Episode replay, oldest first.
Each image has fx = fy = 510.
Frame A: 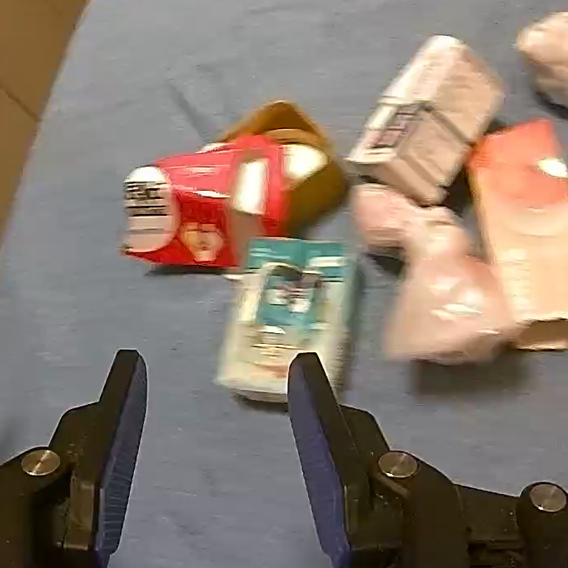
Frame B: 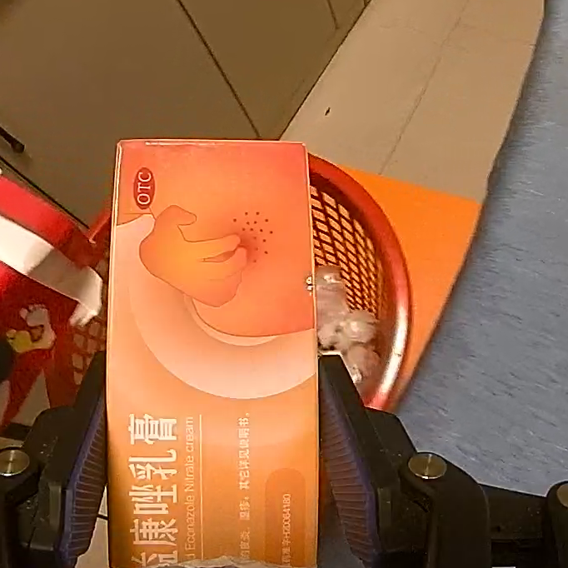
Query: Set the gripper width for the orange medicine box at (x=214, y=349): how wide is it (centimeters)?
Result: 4.5 centimetres.
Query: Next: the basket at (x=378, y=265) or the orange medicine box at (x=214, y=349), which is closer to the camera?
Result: The orange medicine box.
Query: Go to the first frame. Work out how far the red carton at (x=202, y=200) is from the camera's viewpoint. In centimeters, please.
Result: 26.1 centimetres.
